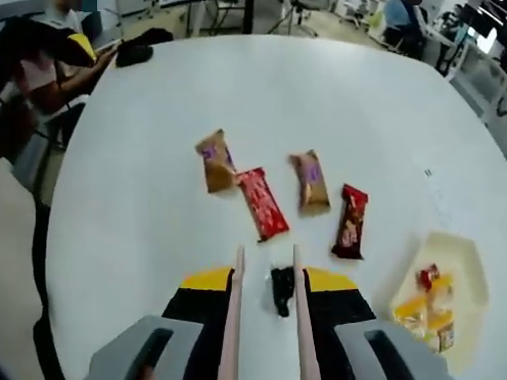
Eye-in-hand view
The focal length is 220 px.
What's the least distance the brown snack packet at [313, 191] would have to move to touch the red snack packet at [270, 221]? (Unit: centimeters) 2.3
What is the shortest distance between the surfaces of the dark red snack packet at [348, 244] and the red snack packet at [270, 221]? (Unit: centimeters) 5.1
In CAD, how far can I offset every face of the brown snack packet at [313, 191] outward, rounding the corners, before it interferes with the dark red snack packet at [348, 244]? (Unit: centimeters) 1.5
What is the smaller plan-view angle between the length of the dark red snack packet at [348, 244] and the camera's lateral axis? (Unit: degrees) 70
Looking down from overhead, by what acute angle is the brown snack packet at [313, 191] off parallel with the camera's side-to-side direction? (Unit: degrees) 85
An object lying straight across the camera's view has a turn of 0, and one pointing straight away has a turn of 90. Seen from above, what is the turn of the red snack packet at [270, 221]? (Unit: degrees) 69
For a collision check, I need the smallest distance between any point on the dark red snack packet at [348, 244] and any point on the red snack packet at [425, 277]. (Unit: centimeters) 8.7
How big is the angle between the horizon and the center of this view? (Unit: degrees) 61
